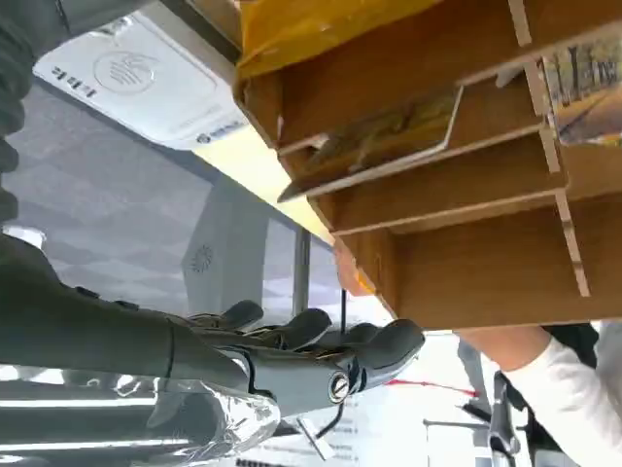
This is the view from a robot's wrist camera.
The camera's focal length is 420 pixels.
[request] what is distance between point 440,441 and the thin card at 375,140
Report lengths in cm. A rough figure will do.
[reply] 600
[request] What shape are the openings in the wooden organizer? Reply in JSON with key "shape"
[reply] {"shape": "rectangular"}
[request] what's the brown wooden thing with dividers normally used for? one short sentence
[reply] It's used for storing and sorting small items in separate compartments.
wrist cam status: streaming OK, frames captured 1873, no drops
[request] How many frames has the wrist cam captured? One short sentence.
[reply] The wrist cam has captured 1873 frames.
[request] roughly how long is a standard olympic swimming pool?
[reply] 50 metres
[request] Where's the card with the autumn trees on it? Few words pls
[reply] in the wooden compartment unit
